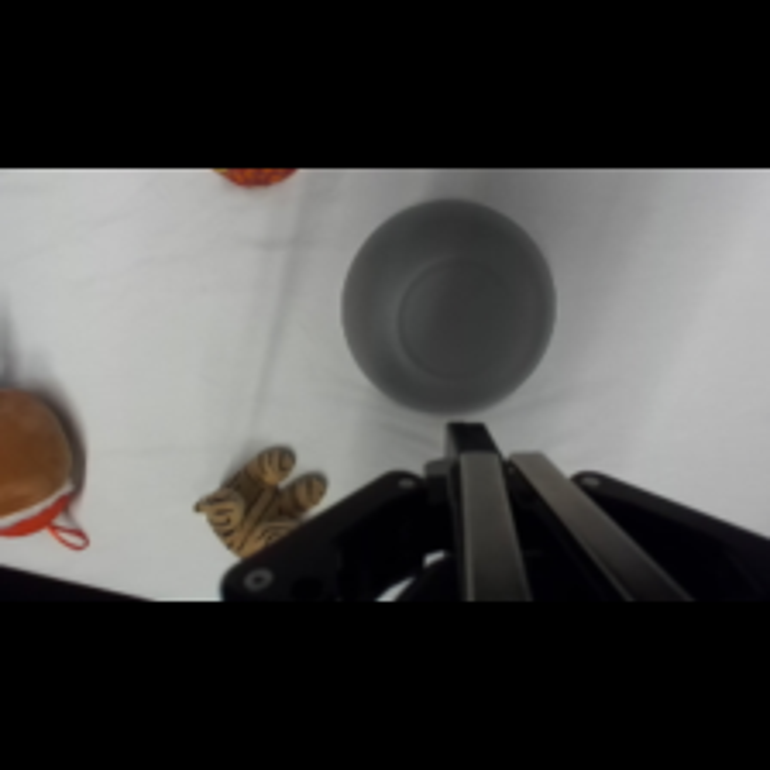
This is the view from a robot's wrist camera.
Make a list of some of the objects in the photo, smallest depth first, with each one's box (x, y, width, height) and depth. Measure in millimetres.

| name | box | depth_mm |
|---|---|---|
| gray bowl | [344, 199, 213, 213] | 286 |
| brown and red plush toy | [0, 388, 89, 162] | 331 |
| tiger striped plush toy | [196, 450, 131, 110] | 350 |

